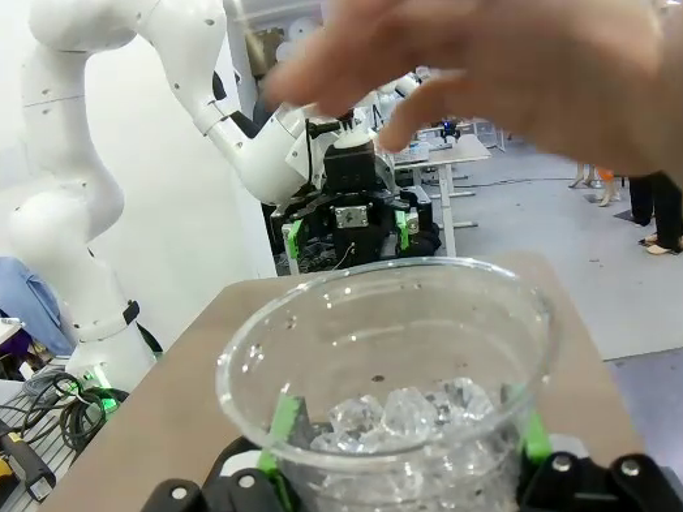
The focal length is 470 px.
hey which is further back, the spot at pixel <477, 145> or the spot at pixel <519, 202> It would be the spot at pixel <519, 202>.
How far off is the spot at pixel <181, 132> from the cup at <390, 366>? I'd say 1.69 metres.
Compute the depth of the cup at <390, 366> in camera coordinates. Looks like 0.16 metres.
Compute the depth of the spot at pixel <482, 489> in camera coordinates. Around 0.09 metres.
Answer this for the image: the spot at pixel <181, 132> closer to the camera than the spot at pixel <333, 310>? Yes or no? No
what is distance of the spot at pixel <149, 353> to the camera About 0.79 metres.
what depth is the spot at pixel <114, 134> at Roughly 1.68 metres.
